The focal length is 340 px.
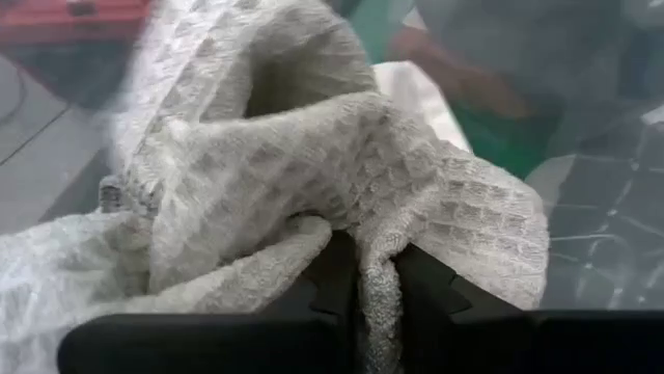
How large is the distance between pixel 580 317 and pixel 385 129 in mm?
67

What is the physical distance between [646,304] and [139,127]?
0.239 m

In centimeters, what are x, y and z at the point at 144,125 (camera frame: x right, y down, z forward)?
(-5.7, -1.9, 10.0)

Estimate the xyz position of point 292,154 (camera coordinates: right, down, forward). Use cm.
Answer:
(-1.1, -0.9, 8.3)

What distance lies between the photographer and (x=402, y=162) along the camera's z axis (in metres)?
0.094

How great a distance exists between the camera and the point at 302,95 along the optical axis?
0.108m

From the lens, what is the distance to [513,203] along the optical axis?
0.098 meters

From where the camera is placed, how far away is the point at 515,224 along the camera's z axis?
96 millimetres

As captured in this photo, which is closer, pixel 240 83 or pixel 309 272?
pixel 309 272

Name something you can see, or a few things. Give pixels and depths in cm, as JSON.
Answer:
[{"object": "white waffle-weave towel", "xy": [342, 178], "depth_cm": 9.2}]

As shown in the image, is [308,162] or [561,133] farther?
[561,133]

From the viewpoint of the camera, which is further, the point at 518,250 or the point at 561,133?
the point at 561,133

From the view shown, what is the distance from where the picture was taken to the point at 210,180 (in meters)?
0.082

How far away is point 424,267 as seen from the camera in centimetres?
7.7

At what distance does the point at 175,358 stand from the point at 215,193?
51 millimetres

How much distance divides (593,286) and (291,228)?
175 mm

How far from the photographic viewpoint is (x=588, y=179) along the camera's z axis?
0.651 feet

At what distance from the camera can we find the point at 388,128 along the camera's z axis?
0.093m
